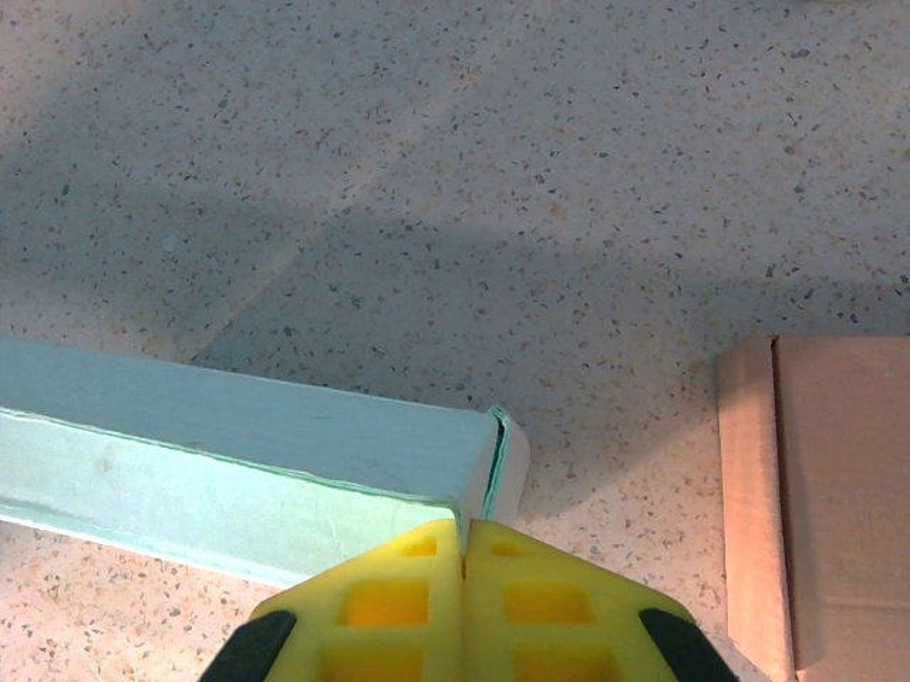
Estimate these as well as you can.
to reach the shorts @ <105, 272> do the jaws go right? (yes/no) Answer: I can't tell, because I don't see any shorts.
Determine the lateral and vertical displacement of the end effector required to align it with the paper box @ <285, 435> in the end effector's frame. No need to be exact. Answer in a sentence. Answer: Aiming the tool tip at the paper box @ <285, 435> without moving forward requires 0.04 m to the left and 0.01 m up.
